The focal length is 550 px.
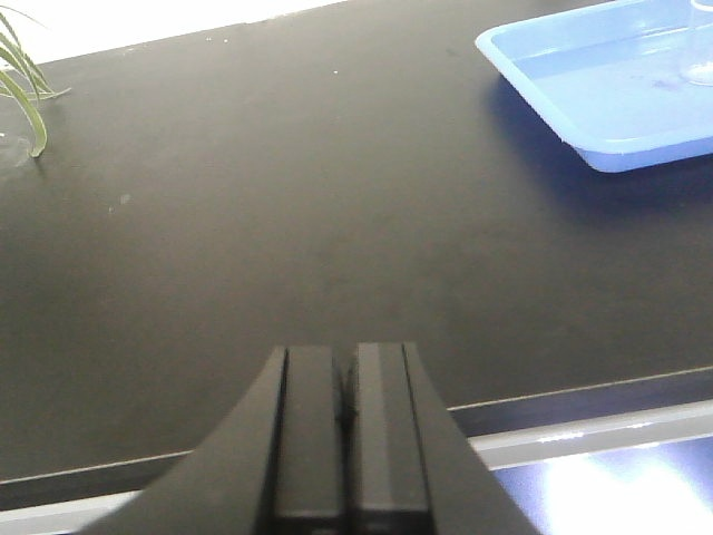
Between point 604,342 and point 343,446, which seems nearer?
point 343,446

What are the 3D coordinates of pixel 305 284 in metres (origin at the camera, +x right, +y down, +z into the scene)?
(-0.023, 0.024, 0.328)

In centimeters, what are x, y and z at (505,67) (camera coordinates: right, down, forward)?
(12.9, -14.2, 44.5)

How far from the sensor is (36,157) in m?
0.556

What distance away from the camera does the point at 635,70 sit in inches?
18.55

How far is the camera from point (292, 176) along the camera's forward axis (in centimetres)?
43.3

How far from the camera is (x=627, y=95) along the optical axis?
44.0 centimetres

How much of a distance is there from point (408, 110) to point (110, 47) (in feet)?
1.927

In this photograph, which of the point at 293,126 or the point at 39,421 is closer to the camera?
the point at 39,421

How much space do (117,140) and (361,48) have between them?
287 mm

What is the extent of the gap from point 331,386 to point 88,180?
463 millimetres

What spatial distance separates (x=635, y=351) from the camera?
0.253 m

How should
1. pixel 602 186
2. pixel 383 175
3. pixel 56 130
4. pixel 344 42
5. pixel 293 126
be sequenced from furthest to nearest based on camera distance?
pixel 344 42 → pixel 56 130 → pixel 293 126 → pixel 383 175 → pixel 602 186

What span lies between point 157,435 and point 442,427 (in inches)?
8.49

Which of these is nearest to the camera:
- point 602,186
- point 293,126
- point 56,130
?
point 602,186

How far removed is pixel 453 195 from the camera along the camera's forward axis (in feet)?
1.219

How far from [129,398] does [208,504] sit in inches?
9.53

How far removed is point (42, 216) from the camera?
17.98 inches

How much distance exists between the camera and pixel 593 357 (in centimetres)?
25.4

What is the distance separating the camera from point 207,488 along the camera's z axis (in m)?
0.070

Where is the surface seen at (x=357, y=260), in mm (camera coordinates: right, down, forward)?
(8, 10, 337)

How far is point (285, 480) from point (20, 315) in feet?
1.124

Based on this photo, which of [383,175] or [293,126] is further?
[293,126]
